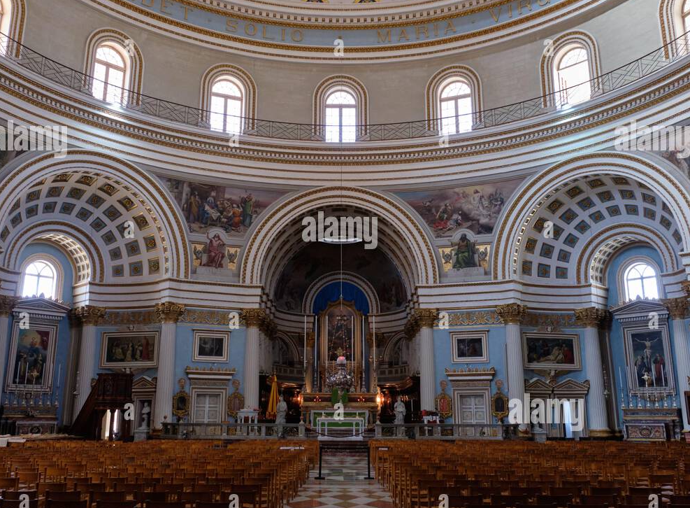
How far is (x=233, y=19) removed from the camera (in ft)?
97.5

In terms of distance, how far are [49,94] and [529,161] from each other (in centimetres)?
1961

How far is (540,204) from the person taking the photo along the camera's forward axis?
88.2ft

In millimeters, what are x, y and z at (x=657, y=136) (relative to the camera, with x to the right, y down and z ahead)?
(11643, -4384, 23199)

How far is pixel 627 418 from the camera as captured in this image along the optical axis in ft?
88.7

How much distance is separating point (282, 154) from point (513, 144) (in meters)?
10.5

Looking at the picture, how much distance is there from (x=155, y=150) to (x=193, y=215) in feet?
10.5

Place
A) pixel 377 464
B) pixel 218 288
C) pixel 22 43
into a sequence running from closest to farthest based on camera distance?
pixel 377 464, pixel 22 43, pixel 218 288

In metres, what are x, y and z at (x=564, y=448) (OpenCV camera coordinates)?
(5.85, 5.20, 16.46)

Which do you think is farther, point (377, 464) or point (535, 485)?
point (377, 464)

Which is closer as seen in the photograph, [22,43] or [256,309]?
[22,43]

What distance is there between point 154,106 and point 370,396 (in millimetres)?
17783

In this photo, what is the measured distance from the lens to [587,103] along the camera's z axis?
25.3 metres

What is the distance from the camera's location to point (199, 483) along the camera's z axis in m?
7.73

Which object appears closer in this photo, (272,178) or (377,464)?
(377,464)

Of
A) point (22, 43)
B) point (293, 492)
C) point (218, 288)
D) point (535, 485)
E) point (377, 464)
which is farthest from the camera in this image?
point (218, 288)

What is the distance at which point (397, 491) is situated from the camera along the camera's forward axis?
10675 mm

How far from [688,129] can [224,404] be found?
21026mm

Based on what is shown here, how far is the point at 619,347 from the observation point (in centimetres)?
2822

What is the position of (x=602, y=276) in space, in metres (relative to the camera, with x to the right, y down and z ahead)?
(12.02, 1.03, 28.97)

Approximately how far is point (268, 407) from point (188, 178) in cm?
1250

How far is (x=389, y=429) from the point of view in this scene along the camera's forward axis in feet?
82.1

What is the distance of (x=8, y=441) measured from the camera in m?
20.0
